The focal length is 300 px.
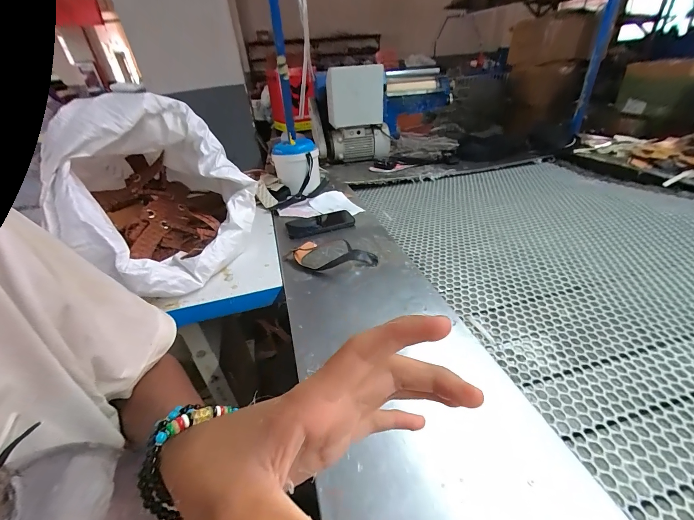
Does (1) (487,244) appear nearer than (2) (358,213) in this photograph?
Yes

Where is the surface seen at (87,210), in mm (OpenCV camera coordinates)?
(-376, -71, 441)

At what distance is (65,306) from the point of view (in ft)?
0.721

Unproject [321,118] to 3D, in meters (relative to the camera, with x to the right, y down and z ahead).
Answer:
(-0.101, -0.553, 1.191)

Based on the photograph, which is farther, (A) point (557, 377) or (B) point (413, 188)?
(B) point (413, 188)

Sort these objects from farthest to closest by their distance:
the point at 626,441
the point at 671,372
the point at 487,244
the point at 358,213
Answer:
1. the point at 358,213
2. the point at 487,244
3. the point at 671,372
4. the point at 626,441

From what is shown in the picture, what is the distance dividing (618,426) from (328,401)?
37.6cm

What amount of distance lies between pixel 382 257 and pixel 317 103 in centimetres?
87.3

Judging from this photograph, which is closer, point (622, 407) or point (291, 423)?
point (291, 423)

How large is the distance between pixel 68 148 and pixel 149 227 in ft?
0.672

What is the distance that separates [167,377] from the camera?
316 millimetres

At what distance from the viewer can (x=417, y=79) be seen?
4.370ft

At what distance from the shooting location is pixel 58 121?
17.05 inches

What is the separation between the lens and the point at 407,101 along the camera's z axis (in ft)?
4.357

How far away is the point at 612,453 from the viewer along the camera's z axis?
0.313 meters

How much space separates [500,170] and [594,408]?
3.186 feet

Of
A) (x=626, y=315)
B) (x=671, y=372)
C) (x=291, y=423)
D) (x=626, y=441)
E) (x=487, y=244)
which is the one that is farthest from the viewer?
(x=487, y=244)

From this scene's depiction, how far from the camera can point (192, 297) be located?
53.9cm

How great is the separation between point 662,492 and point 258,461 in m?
0.383

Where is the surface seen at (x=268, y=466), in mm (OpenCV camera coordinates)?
(-37, 98, 145)

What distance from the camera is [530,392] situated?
1.234 ft

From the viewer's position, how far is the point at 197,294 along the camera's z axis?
543 mm

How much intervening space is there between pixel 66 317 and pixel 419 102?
145.5 centimetres
